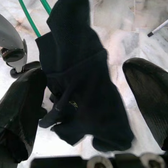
What distance separates the spot at (128, 11) from the camera?
1042 mm

How far do you reckon the spot at (161, 33) is from the spot at (165, 16)?
140 mm

What's the depth of the spot at (41, 70) in this frame?
95 mm

I need the actual distance from the spot at (166, 128) to the spot at (41, 70), not the on-screen one.
79 mm

What is the distance between the camera and the spot at (165, 16)?
1075 mm

is the spot at (147, 15) more distant from the lens than the spot at (36, 121)
Yes or no?
Yes

At what distance from the camera does the spot at (166, 128) appear?
69 mm

how far away is the spot at (161, 33) from the camera in this shot
1045 mm

